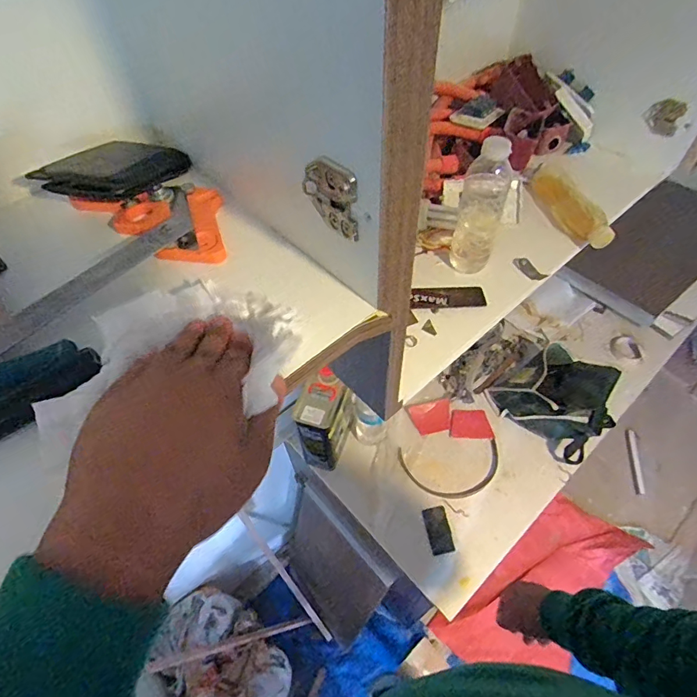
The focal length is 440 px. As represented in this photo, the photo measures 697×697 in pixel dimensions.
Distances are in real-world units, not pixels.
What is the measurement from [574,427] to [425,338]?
0.659m

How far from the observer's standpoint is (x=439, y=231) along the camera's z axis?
683 millimetres

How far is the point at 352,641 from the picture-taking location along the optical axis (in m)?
1.579

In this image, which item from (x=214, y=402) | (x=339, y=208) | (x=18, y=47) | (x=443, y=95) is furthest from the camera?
(x=443, y=95)

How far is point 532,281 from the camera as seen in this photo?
0.611 meters

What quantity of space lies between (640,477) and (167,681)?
193.5 centimetres

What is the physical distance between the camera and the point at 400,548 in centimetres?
97.9

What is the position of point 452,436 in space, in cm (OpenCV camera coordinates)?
(26.4, 22.4, 111.6)

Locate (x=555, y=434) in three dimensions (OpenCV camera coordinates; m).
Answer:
(0.507, 0.212, 1.075)

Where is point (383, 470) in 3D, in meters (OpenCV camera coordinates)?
(0.088, 0.308, 1.102)

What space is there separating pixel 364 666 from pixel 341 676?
3.47 inches

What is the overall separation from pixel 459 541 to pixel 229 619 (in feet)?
2.910

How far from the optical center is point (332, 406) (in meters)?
0.929

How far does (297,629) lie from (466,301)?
1.479 metres

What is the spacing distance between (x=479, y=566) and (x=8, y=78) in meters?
1.092

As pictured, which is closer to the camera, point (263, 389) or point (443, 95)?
point (263, 389)

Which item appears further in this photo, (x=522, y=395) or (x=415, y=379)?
(x=522, y=395)

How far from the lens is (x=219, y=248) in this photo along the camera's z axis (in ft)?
1.250

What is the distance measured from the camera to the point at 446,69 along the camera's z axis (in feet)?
3.435

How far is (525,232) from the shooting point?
0.667 meters

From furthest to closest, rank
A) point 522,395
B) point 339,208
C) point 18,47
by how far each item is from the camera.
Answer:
point 522,395, point 18,47, point 339,208

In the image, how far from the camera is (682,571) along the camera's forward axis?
1633 mm

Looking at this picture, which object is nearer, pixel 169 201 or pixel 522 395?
pixel 169 201
